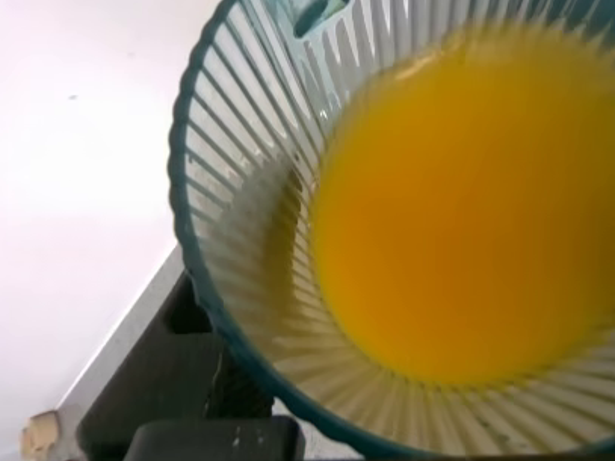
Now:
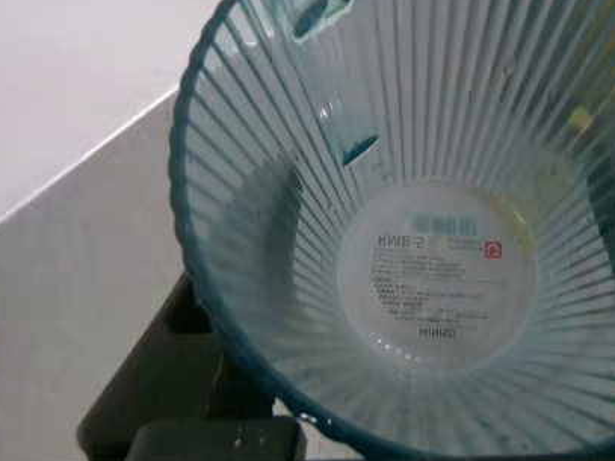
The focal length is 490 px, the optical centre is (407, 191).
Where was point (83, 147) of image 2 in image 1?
[133, 290]
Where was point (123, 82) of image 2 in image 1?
[142, 226]
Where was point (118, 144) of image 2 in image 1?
[163, 280]
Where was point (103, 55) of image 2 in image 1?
[111, 208]
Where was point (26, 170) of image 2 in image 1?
[90, 323]
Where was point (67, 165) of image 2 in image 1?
[126, 309]
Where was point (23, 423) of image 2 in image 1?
out of view
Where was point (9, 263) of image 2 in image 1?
hidden
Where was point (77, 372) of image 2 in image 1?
out of view
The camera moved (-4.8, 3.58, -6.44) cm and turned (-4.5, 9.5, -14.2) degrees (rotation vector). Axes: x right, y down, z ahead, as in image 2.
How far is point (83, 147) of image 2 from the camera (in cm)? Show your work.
Same point in image 1: (133, 290)
Lens distortion: small
With the camera's turn undone = (133, 290) rotated by (4.5, -9.5, 14.2) degrees = (4, 172)
Disparity in x = 4 - 83 = -79 px
Pixels from centre = 4 - 407 = -403 px
Depth = (focal length · move right - pixels from centre · move ahead) / disparity = (490 · (-4.8) - (-403) · (-6.44)) / (-79) = (-2352 - 2595.32) / (-79) = -4947.32 / (-79) = 62.6 cm
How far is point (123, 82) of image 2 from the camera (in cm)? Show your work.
Same point in image 1: (142, 226)
Lens distortion: small
With the camera's turn undone = (142, 226) rotated by (4.5, -9.5, 14.2) degrees = (30, 105)
Disparity in x = 30 - 123 = -93 px
Pixels from centre = 30 - 407 = -377 px
Depth = (focal length · move right - pixels from centre · move ahead) / disparity = (490 · (-4.8) - (-377) · (-6.44)) / (-93) = (-2352 - 2427.88) / (-93) = -4779.88 / (-93) = 51.4 cm
